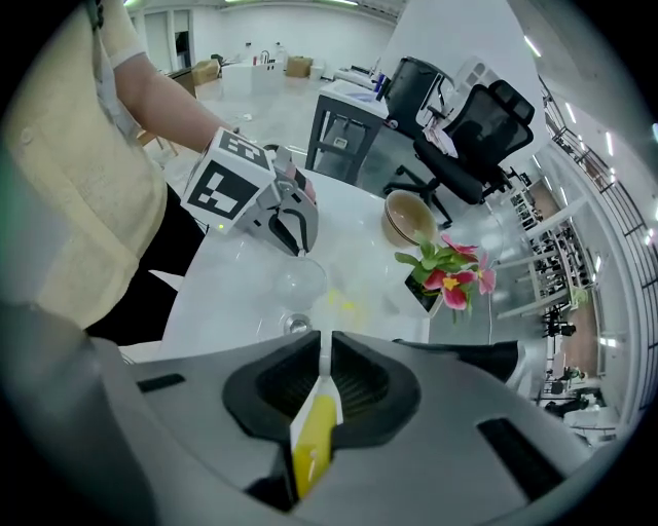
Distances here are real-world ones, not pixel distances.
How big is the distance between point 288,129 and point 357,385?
2.257m

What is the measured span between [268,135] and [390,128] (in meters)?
1.635

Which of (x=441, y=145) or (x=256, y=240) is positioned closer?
(x=256, y=240)

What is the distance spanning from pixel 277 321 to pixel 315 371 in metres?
0.123

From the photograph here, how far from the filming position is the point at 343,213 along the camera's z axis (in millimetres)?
295

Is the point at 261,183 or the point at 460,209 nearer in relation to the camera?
the point at 261,183

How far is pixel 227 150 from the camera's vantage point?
0.328 ft

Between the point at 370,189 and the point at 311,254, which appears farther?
the point at 370,189

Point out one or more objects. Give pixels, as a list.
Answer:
- brush (314,447)

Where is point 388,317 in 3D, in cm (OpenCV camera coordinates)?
(9.8, 10.1, 23.8)

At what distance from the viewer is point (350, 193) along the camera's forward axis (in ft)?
1.040

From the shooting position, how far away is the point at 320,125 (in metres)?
0.790

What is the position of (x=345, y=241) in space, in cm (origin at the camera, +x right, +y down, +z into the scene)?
(3.0, -2.7, 27.4)

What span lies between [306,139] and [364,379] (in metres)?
2.074

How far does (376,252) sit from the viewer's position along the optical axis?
0.280m

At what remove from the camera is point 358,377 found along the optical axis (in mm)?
74

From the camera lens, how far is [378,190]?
1.138 meters

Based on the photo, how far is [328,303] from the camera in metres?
0.229
